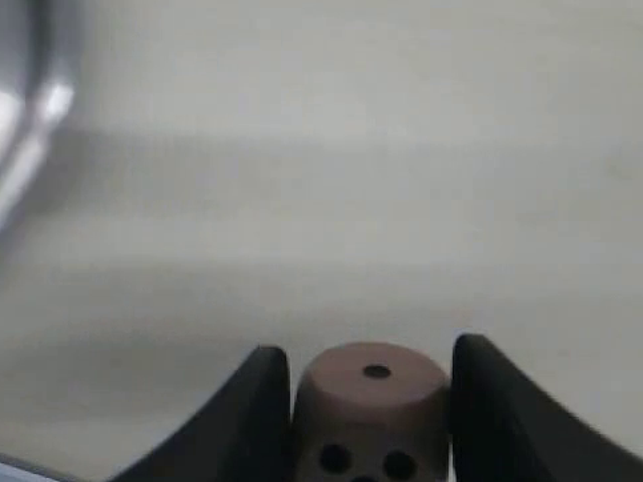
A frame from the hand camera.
The estimated depth of the spot at pixel 252,209 from the camera is 0.246 meters.
The distance from the camera to the spot at pixel 589,136 is 0.281 meters.
A straight line from the spot at pixel 462,179 to the spot at pixel 469,177 would be 0.003 meters long.
The straight-line distance between the spot at pixel 276,148 and the spot at pixel 589,136 is 0.137 meters.
The distance from the camera to the spot at pixel 566,5 is 0.272 meters.
